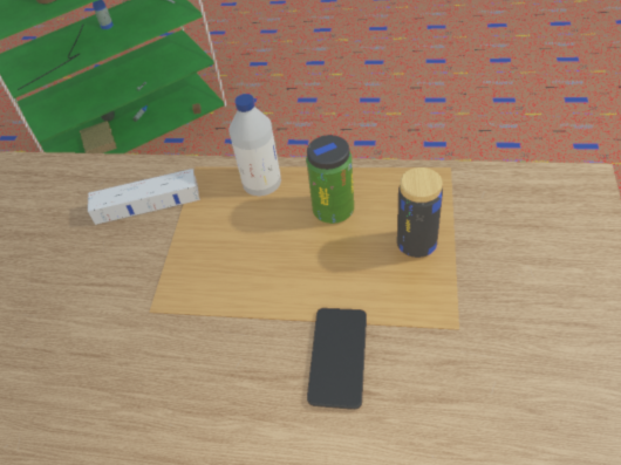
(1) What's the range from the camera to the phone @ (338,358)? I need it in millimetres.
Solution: From the viewpoint of this photo, the phone @ (338,358) is 845 mm away.
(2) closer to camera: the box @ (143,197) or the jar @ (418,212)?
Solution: Measured from the camera, the closer of the box @ (143,197) and the jar @ (418,212) is the jar.
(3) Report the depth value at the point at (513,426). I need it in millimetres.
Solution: The point at (513,426) has a depth from the camera of 778 mm.
